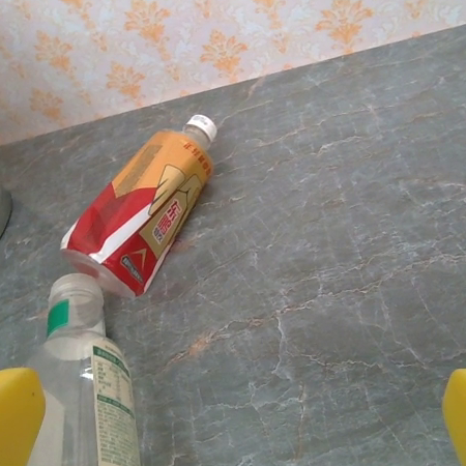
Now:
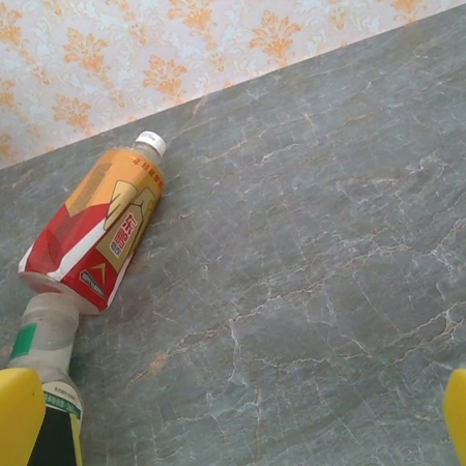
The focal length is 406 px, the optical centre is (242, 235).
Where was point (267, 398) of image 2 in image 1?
[313, 396]
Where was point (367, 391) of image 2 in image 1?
[420, 403]
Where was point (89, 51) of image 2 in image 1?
[150, 20]
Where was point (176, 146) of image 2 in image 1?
[229, 126]
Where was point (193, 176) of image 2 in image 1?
[245, 159]
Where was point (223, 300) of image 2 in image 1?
[271, 290]
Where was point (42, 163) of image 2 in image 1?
[91, 130]
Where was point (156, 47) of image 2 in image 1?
[219, 21]
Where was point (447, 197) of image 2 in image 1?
out of view
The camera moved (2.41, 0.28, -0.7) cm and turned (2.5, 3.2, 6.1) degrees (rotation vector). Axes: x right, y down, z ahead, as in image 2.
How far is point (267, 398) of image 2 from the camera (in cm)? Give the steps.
In image 1: (313, 396)
Lens distortion: small
Without the rotation = (313, 396) rotated by (-2.5, -3.2, -6.1) degrees = (309, 408)
Parallax in x = 309 − 267 = 42 px
Pixels from centre = 309 − 242 = 67 px
Depth = (focal length × move right − pixels from centre × move ahead) / parallax = (406 × 2.41 − 67 × (-0.7)) / 42 = (978.46 − (-46.9)) / 42 = 1025.36 / 42 = 24.4 cm
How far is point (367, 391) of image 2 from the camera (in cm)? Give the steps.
In image 1: (420, 403)
Lens distortion: small
Without the rotation = (420, 403) rotated by (-2.5, -3.2, -6.1) degrees = (414, 401)
Parallax in x = 414 − 367 = 47 px
Pixels from centre = 414 − 242 = 172 px
Depth = (focal length × move right − pixels from centre × move ahead) / parallax = (406 × 2.41 − 172 × (-0.7)) / 47 = (978.46 − (-120.4)) / 47 = 1098.86 / 47 = 23.4 cm
